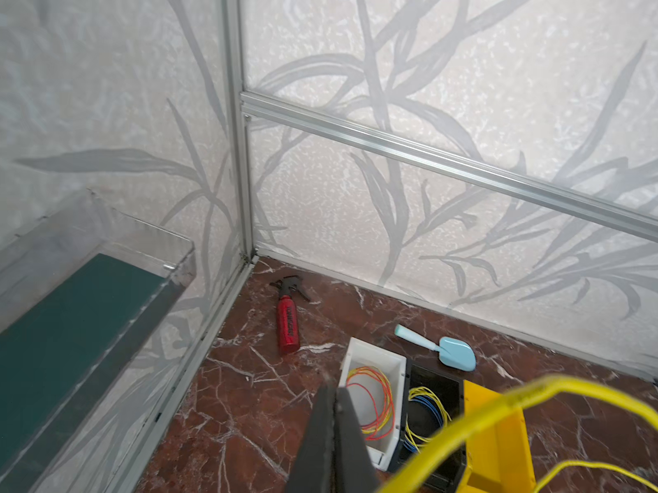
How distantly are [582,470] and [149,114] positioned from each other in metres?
0.983

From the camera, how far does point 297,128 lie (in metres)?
0.497

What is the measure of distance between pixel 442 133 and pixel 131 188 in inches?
19.19

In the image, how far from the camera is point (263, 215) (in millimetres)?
724

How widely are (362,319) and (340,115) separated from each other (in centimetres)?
44.8

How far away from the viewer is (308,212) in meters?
0.681

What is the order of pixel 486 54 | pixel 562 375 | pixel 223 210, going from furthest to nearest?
pixel 562 375, pixel 223 210, pixel 486 54

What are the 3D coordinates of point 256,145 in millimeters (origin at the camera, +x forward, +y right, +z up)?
(589, -153, 200)

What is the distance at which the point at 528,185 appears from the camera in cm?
47.3

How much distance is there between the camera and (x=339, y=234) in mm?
707

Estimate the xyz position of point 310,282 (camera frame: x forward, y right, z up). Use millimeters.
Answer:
(747, -48, -90)

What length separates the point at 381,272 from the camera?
2.501 ft

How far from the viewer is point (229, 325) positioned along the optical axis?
2.086ft

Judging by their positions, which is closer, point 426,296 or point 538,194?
point 538,194

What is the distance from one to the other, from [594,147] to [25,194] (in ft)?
2.417

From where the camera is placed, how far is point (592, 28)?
35.4cm

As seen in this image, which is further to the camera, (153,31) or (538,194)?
(538,194)

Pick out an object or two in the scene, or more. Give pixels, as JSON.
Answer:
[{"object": "cable", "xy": [581, 387]}]
